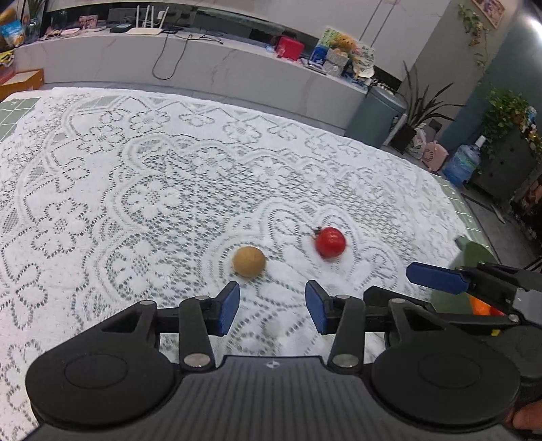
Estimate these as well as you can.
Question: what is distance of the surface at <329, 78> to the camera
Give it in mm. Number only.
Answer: 1307

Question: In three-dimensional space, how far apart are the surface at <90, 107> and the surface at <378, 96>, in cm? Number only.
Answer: 142.1

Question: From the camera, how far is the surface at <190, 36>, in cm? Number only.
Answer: 106.6

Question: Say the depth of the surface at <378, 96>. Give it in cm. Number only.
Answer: 123.1

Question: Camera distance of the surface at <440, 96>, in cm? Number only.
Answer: 153.1

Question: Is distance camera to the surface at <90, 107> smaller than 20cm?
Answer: No.

